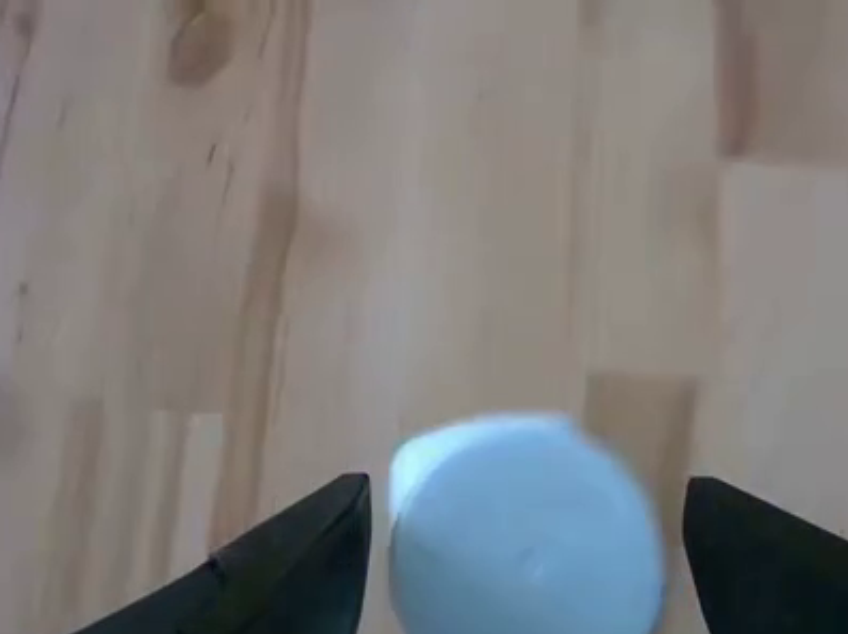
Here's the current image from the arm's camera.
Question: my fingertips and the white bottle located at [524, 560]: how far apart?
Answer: That's about 1.6 cm.

